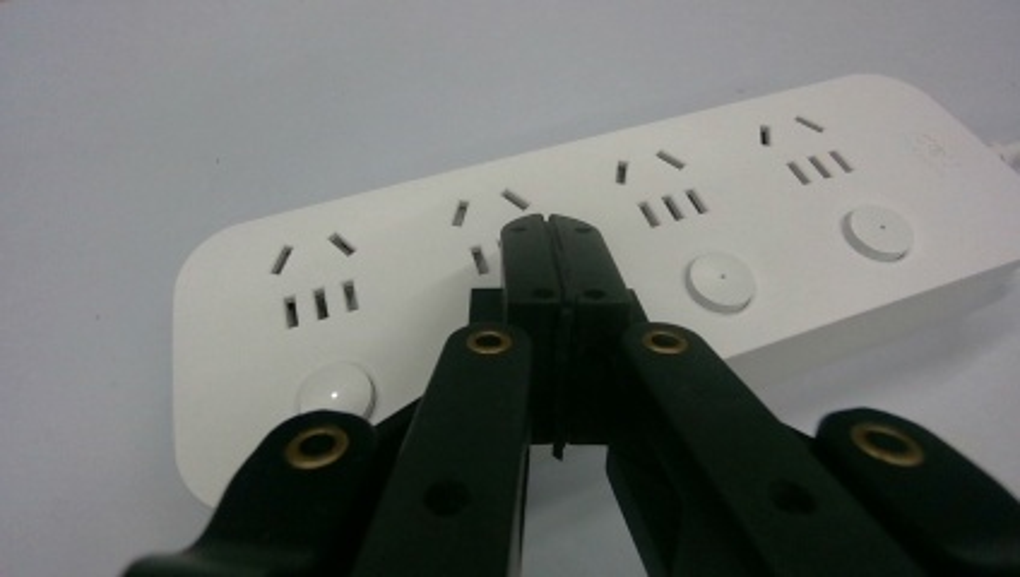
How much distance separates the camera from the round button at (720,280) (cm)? 11.5 centimeters.
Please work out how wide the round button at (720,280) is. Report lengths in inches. 0.5 inches.
